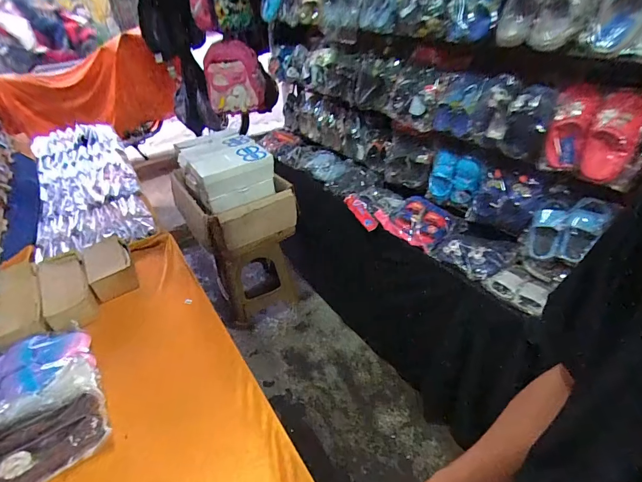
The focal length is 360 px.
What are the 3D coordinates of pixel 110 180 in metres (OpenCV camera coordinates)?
(-0.966, -0.277, 1.658)

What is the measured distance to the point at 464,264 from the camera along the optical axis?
1.048 m

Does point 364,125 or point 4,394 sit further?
point 364,125

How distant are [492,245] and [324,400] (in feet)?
2.976

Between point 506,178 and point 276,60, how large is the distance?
4.366 ft

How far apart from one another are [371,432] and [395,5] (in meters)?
1.448

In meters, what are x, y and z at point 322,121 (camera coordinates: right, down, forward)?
(0.008, -0.546, 1.649)

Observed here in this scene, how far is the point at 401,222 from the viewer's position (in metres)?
1.212

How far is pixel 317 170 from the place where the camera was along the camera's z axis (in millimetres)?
1551

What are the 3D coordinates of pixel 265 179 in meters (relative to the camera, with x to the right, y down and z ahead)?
(-0.217, -0.242, 1.415)

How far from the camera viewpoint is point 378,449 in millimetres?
1302

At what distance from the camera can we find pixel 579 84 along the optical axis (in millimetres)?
786

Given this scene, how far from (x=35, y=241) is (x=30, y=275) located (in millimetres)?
378

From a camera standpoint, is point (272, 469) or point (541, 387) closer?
point (541, 387)

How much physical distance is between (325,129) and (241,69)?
62.7 cm

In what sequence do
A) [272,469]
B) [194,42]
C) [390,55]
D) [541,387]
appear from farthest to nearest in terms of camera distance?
[194,42], [390,55], [272,469], [541,387]

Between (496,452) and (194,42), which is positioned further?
(194,42)

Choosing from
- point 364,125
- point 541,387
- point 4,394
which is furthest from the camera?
point 364,125

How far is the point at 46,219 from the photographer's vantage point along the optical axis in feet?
4.724

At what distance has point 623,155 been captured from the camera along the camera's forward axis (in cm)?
75.8

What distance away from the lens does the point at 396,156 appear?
1304 mm

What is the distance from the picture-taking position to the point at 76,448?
70.9 centimetres

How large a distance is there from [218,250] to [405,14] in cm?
106.0
